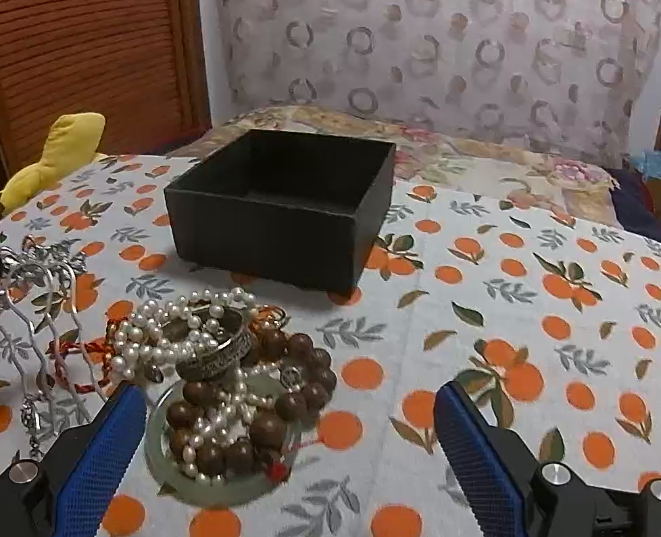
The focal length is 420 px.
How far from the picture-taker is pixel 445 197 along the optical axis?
36.6cm

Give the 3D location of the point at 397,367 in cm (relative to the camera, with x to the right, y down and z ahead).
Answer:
(3.5, 5.1, 21.0)

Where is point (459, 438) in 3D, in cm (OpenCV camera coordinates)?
(3.4, 4.3, 9.8)

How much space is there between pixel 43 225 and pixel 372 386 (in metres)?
0.340

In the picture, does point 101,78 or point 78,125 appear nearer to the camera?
point 78,125

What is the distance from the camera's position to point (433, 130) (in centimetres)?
203.1

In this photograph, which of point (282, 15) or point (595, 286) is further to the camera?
point (282, 15)

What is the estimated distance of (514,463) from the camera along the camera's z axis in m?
0.077

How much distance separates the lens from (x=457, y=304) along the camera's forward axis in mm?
250

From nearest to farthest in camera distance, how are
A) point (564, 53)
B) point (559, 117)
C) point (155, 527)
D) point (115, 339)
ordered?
point (155, 527) < point (115, 339) < point (564, 53) < point (559, 117)

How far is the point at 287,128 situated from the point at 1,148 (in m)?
0.878

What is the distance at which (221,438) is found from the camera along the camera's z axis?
0.525ft

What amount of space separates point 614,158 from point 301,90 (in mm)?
1704

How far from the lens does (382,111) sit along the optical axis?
205.4 cm

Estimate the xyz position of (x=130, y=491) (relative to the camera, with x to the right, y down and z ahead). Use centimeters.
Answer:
(-8.5, 9.7, 14.7)

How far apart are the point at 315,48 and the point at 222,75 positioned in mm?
582

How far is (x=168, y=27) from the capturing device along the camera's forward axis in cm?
109.3

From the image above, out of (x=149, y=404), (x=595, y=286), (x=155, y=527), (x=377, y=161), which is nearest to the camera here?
(x=155, y=527)

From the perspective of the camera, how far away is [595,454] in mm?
160

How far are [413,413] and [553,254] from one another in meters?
0.193

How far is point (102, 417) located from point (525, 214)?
360 millimetres

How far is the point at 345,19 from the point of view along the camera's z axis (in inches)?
71.77

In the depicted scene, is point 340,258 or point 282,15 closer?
point 340,258
